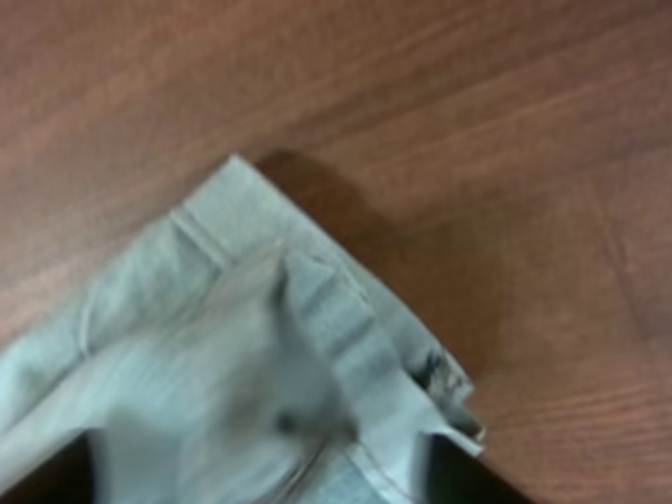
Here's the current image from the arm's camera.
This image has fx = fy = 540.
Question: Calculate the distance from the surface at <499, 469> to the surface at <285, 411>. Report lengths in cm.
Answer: 8.2 centimetres

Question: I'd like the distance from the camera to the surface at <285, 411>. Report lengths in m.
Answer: 0.181 metres

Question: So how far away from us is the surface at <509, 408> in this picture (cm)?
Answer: 19.9 centimetres

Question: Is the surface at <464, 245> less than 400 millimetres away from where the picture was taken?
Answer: yes

